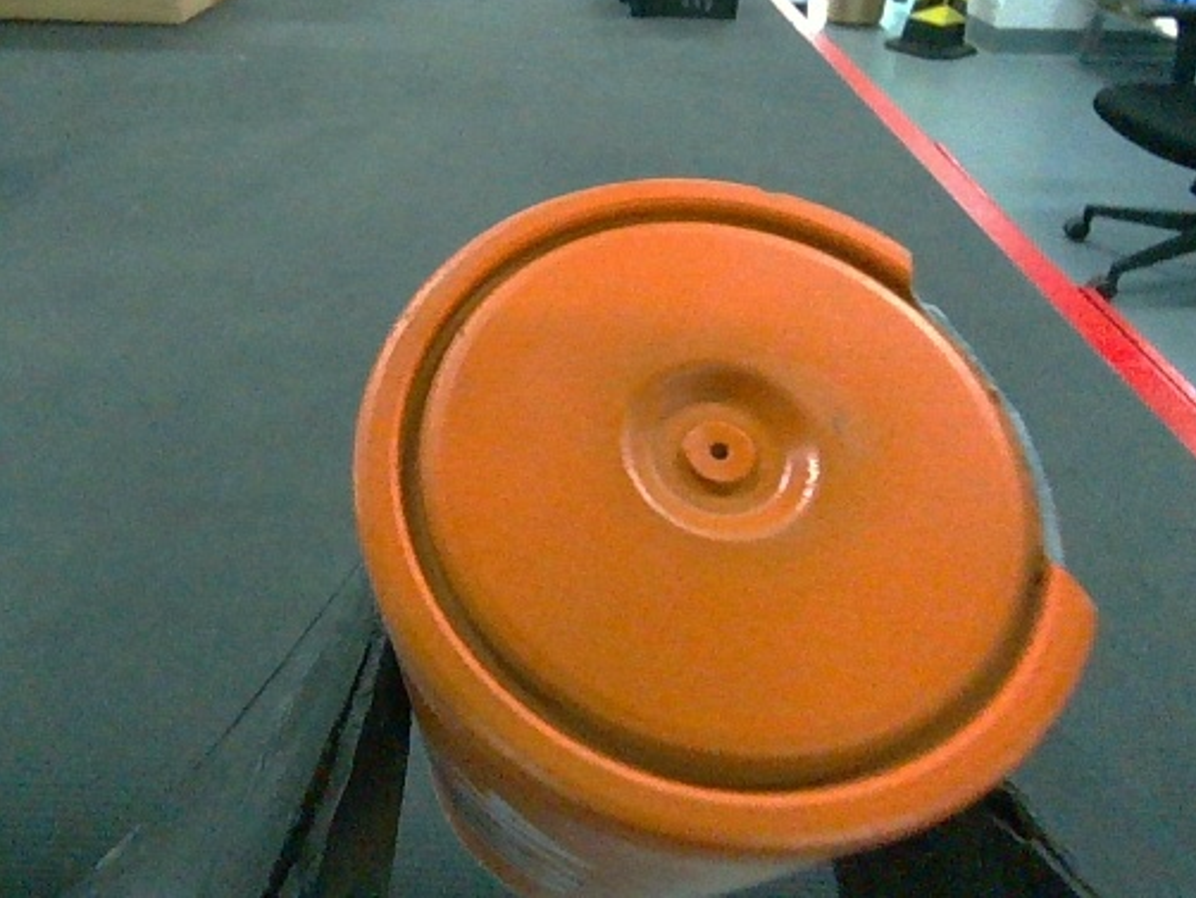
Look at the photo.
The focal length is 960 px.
[request] The orange cap — how wide is it in reality, in cm? Leave out the unit.
[reply] 4.4
